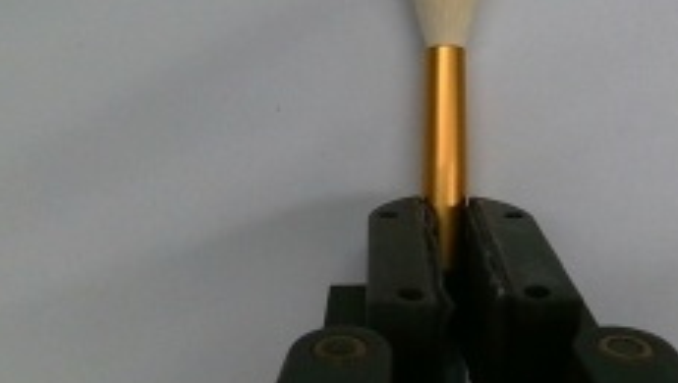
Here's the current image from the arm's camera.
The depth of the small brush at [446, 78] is 4.2 in.
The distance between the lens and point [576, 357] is 2.7 in.
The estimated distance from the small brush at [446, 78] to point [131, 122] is 2.1 in.
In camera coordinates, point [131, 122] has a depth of 4.4 in.
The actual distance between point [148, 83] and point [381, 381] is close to 2.8 in.
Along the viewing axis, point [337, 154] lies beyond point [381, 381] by 1.8 in.
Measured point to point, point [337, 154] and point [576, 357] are 2.2 in apart.
